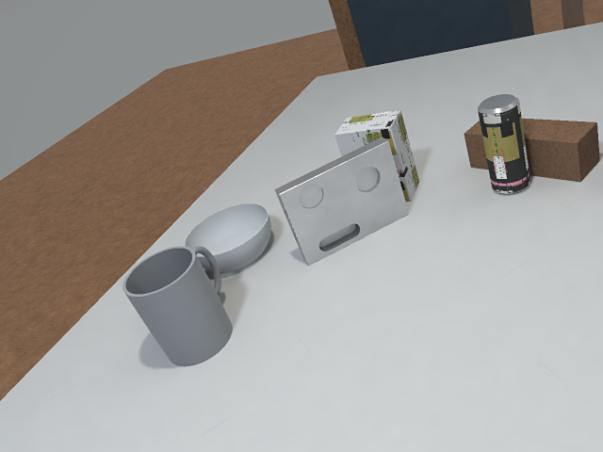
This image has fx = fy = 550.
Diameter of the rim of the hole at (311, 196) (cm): 4
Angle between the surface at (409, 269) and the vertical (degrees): 90
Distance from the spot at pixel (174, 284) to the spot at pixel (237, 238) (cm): 29
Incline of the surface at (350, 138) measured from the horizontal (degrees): 90
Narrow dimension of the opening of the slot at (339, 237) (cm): 2
